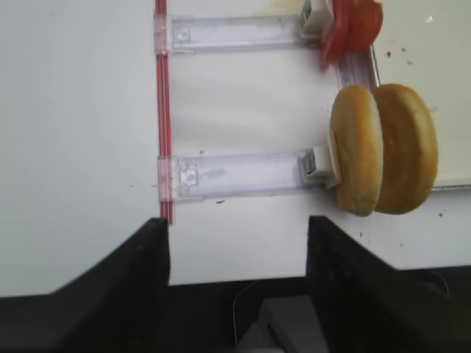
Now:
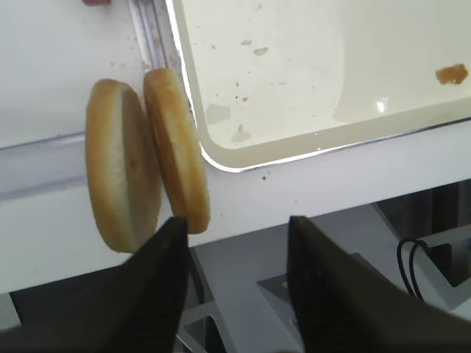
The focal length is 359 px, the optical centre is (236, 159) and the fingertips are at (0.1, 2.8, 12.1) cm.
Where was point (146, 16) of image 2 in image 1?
[346, 72]
